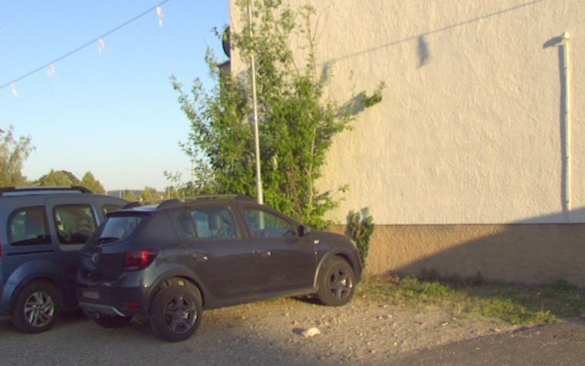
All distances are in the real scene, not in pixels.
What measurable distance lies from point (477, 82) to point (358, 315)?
4.28m

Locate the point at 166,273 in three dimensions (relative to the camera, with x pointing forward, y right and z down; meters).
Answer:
(8.14, -1.41, 0.99)

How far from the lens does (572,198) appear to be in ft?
32.3

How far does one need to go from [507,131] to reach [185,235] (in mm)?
5155

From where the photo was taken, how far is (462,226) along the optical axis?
37.8 ft

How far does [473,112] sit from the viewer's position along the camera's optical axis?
11.3 m

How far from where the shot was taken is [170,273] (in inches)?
322

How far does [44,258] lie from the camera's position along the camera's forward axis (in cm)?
935

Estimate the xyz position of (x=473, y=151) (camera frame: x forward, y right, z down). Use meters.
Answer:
(11.30, 2.81, -0.47)

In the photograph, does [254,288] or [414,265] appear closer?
[254,288]

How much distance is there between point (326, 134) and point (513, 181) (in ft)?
13.5

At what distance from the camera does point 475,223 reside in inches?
446

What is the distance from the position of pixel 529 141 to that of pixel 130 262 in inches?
231

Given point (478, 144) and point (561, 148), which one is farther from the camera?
point (478, 144)

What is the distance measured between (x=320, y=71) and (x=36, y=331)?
759 centimetres

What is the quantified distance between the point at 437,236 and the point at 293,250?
350 centimetres

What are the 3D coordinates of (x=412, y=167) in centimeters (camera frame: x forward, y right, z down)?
(1239, 205, -25)

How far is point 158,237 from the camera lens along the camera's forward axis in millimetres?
8263

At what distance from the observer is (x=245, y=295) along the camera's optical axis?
889 centimetres

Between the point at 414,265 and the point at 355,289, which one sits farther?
the point at 414,265

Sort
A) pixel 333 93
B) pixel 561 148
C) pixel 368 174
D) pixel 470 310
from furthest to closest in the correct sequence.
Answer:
pixel 333 93
pixel 368 174
pixel 561 148
pixel 470 310

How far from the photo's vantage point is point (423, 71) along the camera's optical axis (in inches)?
479

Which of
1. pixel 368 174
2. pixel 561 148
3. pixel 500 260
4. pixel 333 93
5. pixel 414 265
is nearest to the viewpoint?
pixel 561 148
